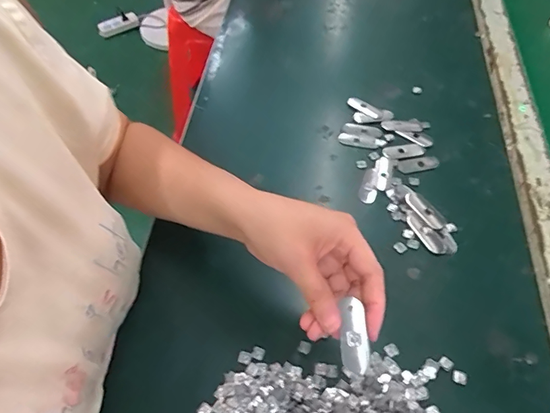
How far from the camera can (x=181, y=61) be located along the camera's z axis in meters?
1.182

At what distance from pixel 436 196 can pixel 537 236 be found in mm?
109

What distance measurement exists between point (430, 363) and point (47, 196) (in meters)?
0.333

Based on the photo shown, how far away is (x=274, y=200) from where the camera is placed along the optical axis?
12.31 inches

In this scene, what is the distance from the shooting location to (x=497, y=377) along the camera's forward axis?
14.41 inches

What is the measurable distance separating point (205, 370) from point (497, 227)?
33.6 cm

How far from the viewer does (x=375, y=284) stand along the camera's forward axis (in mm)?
288

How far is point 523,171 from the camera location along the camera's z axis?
1.605 ft

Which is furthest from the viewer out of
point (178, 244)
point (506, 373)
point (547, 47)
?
point (547, 47)

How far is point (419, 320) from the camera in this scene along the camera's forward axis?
15.54 inches

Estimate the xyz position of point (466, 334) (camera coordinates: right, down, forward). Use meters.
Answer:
(0.176, 0.117, 0.386)

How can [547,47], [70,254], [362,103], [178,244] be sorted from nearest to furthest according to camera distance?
[70,254]
[178,244]
[362,103]
[547,47]

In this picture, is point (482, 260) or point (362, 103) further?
point (362, 103)

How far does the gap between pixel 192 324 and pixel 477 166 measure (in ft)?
1.227

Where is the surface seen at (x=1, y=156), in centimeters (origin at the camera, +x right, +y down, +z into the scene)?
(-15.3, -2.8, 23.6)

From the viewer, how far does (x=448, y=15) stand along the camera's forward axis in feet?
2.203

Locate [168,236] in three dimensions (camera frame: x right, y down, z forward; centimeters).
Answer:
(-12.0, 3.4, 47.2)

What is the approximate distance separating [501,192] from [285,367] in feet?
1.035

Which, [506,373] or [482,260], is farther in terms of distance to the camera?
[482,260]

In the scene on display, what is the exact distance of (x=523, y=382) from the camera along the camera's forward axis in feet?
1.200

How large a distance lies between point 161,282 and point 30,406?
214mm

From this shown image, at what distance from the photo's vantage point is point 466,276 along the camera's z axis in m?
0.420
